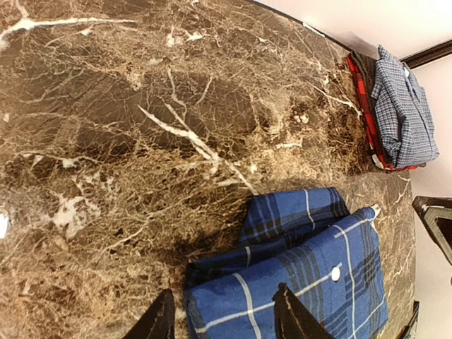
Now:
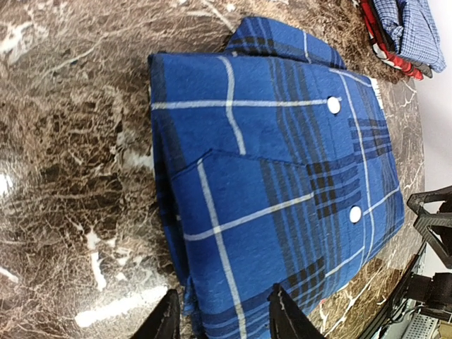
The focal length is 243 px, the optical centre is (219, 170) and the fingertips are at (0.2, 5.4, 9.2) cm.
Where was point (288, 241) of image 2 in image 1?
out of view
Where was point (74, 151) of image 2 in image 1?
[133, 311]
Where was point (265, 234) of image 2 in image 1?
out of view
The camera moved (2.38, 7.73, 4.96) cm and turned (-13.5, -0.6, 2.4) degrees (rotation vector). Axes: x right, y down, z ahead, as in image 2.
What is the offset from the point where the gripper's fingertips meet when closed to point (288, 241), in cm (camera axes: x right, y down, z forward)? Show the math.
Same point in image 1: out of view, so can't triangulate
Estimated depth ≈ 13.9 cm
Right of the camera ≈ 4.2 cm
Down from the camera ≈ 4.3 cm
Offset = (right, down, depth) - fingertips = (4.2, 4.3, 13.9) - (0.2, 5.4, 9.2) = (4.0, -1.1, 4.7) cm
Is that point where the fingertips would close? no
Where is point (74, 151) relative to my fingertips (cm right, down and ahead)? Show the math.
Same point in image 1: (133, 311)
Lens distortion: too large to triangulate
Estimated depth ≈ 11.8 cm
Right of the camera ≈ -8.1 cm
Down from the camera ≈ -1.1 cm
Offset = (right, down, depth) - fingertips = (-8.1, -1.1, 11.8) - (0.2, 5.4, 9.2) = (-8.3, -6.5, 2.6) cm
Is that point where the fingertips would close? no
